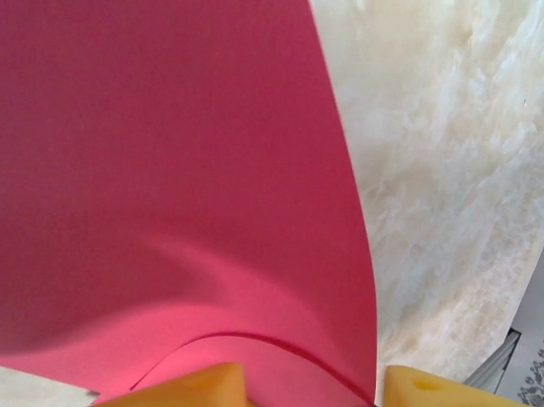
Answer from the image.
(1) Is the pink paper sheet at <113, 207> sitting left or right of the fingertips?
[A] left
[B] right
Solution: [A]
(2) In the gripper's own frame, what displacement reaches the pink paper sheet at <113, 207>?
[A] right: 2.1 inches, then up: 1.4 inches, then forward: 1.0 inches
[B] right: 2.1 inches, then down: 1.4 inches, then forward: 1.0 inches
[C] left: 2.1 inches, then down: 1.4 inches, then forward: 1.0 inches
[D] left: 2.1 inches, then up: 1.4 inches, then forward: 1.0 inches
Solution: [D]
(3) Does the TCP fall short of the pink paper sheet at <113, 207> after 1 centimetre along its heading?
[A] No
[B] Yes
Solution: [B]
